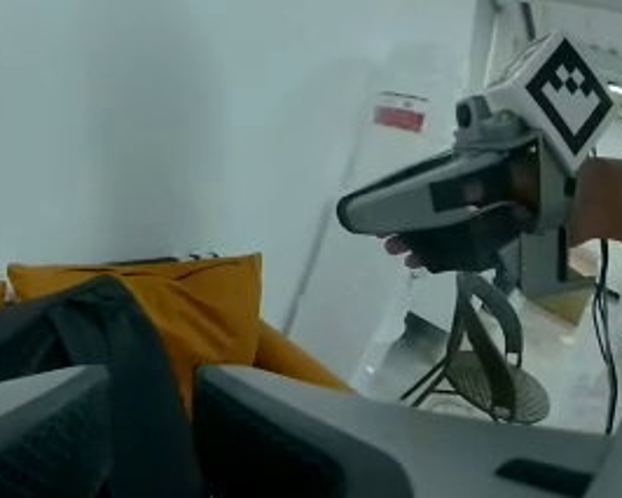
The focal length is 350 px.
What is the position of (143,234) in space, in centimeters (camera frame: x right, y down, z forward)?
(-36.1, -2.5, 72.3)

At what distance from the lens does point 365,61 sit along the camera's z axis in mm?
1188

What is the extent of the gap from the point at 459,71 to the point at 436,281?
1.317m

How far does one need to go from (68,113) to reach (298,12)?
662 millimetres

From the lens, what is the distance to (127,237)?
688mm

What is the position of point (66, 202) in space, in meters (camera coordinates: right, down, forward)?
(-0.439, -0.079, 0.538)

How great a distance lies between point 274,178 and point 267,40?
0.380m

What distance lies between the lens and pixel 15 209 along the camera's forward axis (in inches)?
18.08

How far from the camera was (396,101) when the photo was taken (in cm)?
111.0

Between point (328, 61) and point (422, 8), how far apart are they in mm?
781

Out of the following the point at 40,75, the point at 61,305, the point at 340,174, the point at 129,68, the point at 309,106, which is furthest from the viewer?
the point at 340,174

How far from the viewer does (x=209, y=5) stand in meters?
0.619

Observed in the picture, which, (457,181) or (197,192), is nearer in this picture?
(457,181)

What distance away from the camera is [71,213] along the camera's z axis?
1.825 ft

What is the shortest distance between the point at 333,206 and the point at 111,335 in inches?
41.38

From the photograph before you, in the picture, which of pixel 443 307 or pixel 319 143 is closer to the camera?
pixel 319 143

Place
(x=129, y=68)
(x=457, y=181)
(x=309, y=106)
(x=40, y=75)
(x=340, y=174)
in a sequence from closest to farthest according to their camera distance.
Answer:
(x=457, y=181), (x=40, y=75), (x=129, y=68), (x=309, y=106), (x=340, y=174)

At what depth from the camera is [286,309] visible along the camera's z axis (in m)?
1.419

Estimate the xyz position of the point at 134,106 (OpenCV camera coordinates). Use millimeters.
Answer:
(-318, -273, 575)

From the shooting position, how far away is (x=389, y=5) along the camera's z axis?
1204mm

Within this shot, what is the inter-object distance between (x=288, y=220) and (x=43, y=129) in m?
0.808

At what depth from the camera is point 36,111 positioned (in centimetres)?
42.5

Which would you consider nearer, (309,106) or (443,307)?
(309,106)
